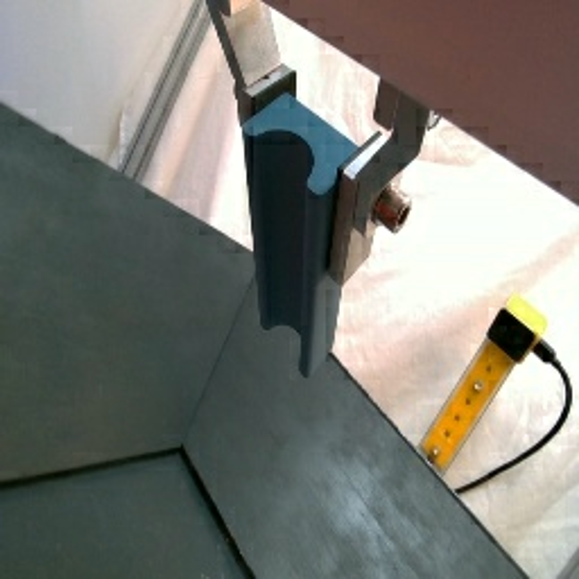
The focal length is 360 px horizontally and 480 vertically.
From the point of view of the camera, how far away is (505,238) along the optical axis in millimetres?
488

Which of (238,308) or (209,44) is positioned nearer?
(238,308)

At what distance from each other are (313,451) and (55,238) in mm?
296

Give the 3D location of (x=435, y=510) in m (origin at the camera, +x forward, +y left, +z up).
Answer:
(0.369, -0.160, -0.172)

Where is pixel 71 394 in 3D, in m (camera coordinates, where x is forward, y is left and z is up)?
(0.288, 0.174, -0.063)

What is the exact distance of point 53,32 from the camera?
2.200 ft

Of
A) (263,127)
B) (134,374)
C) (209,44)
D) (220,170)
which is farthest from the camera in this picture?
(209,44)

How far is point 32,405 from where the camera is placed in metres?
0.263

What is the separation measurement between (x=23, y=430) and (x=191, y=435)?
17.0cm

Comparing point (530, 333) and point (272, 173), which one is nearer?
point (272, 173)

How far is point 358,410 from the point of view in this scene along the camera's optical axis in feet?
1.396

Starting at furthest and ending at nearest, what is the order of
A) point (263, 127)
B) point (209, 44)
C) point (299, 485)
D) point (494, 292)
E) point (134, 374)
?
point (209, 44) → point (494, 292) → point (299, 485) → point (134, 374) → point (263, 127)

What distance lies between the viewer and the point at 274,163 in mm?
130

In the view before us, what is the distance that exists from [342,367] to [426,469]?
0.429 feet

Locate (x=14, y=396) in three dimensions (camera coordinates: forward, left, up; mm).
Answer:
(253, 194, -57)

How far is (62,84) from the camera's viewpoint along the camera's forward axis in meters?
0.714

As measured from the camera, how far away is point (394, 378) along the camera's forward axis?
1.656ft

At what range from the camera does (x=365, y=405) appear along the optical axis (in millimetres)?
429

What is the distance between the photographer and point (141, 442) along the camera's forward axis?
0.344m

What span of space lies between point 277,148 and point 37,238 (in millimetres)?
241

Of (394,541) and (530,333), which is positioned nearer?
(394,541)

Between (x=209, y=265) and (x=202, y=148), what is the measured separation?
37.0 cm

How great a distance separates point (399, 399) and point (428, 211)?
0.216 meters
